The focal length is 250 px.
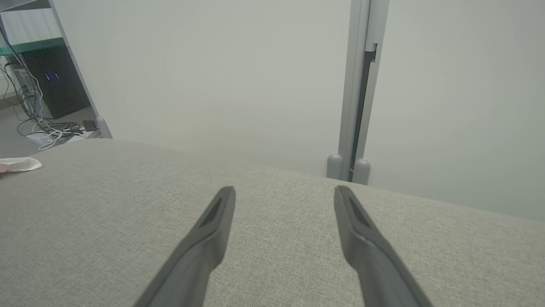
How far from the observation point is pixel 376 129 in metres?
0.577

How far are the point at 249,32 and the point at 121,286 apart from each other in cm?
58.6

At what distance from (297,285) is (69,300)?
7.24 inches

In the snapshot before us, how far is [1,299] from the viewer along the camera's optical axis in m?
0.190

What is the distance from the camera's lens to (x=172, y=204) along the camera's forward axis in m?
0.293

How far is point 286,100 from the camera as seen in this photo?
0.652 metres

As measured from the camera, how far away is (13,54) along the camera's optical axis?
1.605 m

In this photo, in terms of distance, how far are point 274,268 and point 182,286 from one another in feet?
0.519

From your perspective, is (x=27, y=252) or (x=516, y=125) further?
(x=516, y=125)

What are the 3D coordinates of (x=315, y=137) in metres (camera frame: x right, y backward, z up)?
(0.112, -0.664, 0.043)

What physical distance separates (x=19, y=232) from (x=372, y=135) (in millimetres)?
627

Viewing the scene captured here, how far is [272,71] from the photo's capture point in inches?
24.92

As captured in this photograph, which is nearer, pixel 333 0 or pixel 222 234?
pixel 222 234

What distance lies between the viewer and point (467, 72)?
1.482 feet

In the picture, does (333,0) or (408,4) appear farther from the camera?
(333,0)

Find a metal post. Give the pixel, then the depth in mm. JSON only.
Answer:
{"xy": [356, 79], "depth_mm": 558}

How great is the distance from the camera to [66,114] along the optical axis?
196.7cm

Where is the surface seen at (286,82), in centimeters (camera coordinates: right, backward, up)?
(3.2, -62.9, 17.7)
